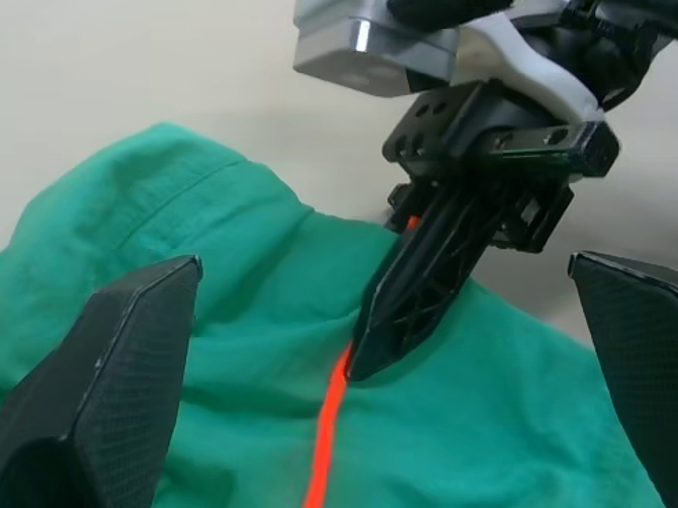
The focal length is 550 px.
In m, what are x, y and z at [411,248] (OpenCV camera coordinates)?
(0.025, -0.002, 0.187)

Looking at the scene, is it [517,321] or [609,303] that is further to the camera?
[517,321]

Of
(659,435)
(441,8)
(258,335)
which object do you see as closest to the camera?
(659,435)

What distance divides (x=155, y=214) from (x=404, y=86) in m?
0.095

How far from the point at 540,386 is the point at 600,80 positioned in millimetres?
110

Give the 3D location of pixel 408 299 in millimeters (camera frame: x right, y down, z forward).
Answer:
(24, 15, 187)

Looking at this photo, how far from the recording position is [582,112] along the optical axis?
0.171m

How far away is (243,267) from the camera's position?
190 millimetres

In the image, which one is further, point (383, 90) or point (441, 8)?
point (383, 90)

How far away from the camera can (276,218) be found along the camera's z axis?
0.199m

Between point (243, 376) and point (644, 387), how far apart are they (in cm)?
12.7

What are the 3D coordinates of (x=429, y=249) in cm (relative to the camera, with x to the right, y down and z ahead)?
(3.1, -0.2, 18.7)

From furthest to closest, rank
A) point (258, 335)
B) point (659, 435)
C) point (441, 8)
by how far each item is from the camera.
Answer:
point (258, 335)
point (441, 8)
point (659, 435)

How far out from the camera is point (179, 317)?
0.298 ft

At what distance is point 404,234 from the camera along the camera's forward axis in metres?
0.197

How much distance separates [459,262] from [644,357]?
108mm

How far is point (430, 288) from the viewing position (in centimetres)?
19.1

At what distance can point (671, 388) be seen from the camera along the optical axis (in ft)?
0.242

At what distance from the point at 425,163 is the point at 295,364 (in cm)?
8.1

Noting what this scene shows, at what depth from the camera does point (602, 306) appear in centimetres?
9.2

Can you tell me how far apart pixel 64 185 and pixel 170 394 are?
0.426 ft

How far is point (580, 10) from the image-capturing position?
0.573 ft
